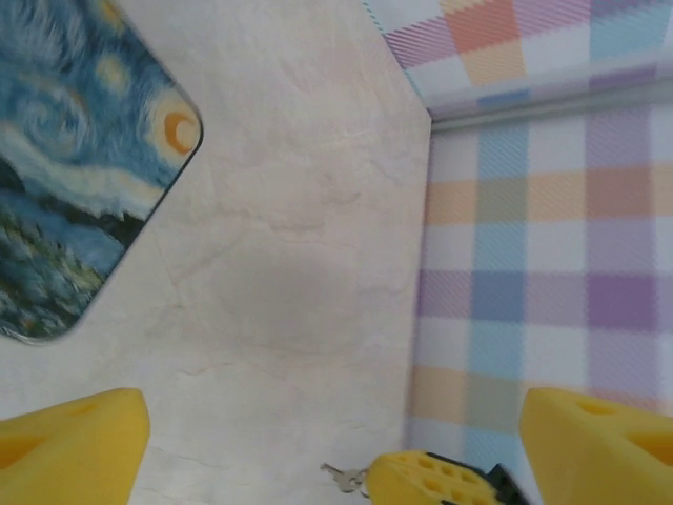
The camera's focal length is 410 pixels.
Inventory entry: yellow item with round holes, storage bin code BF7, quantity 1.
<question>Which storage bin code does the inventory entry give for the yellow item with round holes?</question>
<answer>The storage bin code is BF7.</answer>
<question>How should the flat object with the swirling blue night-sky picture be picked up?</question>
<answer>Grip it gently by its edges so that the printed picture doesn't get scratched.</answer>
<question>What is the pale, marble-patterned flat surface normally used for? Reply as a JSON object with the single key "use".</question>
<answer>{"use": "holding or supporting things placed on it"}</answer>
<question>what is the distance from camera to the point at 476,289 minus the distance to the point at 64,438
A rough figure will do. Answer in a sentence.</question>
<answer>The depth of the point at 476,289 minus the depth of the point at 64,438 comes out to 66 centimetres.</answer>
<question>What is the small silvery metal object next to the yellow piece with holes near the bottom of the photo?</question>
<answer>It is a key.</answer>
